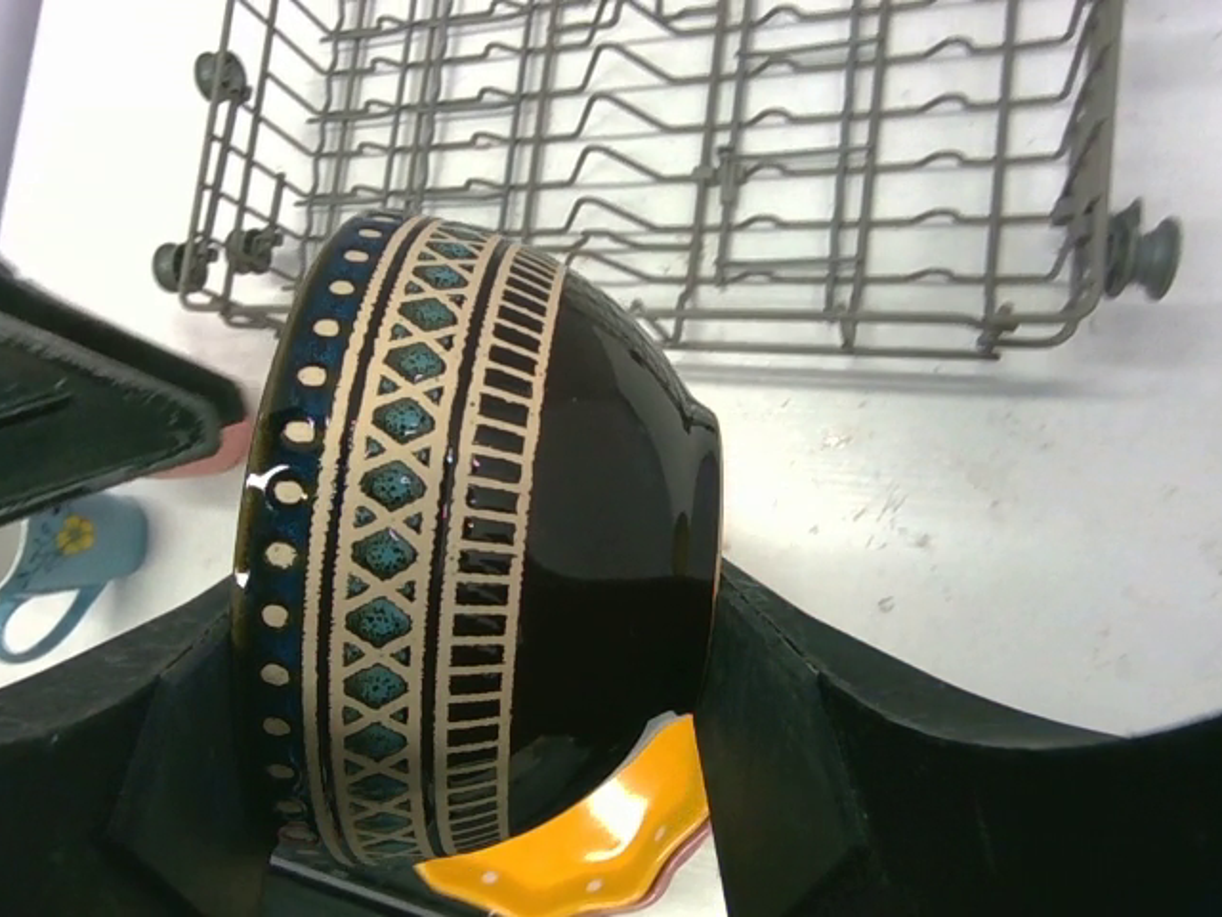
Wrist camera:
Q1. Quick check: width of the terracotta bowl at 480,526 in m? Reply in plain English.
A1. I'd put it at 0.065 m.

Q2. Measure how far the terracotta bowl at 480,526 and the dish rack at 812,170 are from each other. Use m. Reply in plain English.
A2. Around 0.392 m.

